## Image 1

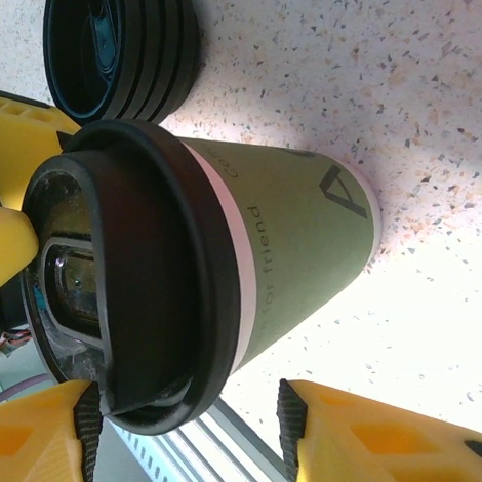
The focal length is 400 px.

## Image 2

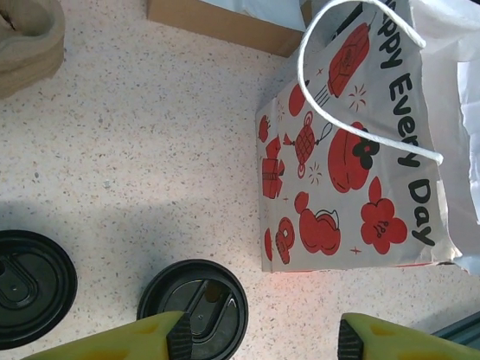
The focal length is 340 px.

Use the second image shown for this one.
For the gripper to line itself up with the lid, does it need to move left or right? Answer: Left
